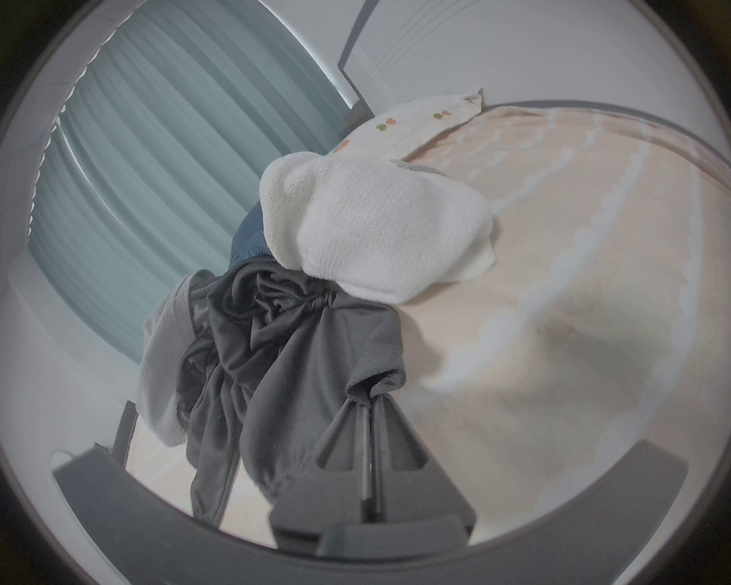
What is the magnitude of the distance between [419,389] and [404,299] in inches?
2.06

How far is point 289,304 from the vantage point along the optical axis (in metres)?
0.164

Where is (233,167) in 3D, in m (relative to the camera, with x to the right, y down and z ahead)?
(-0.806, -0.773, 0.947)

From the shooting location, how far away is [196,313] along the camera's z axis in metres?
0.193

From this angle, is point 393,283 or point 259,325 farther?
point 259,325

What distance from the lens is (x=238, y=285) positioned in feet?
0.513

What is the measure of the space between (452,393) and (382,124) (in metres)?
0.487

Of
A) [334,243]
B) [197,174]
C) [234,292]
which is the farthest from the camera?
[197,174]

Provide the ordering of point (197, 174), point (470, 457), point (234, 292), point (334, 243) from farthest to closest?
1. point (197, 174)
2. point (234, 292)
3. point (334, 243)
4. point (470, 457)

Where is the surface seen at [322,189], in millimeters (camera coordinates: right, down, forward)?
(-24, -59, 104)

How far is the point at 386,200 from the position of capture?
10.3 centimetres

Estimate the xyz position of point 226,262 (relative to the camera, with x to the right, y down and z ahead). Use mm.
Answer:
(-1008, -217, 1253)

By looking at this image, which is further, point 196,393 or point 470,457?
point 196,393

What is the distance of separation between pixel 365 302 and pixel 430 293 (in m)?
0.047

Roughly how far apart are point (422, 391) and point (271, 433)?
0.324ft

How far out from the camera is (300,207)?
0.108 metres

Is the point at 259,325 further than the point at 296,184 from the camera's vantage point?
Yes

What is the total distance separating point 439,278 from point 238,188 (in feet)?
4.601

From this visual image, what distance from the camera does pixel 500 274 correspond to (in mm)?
107

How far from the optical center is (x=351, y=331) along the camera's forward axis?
0.138 meters

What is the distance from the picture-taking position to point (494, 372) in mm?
79

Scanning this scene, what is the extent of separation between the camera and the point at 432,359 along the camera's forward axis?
0.334 feet

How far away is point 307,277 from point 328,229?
0.057 meters
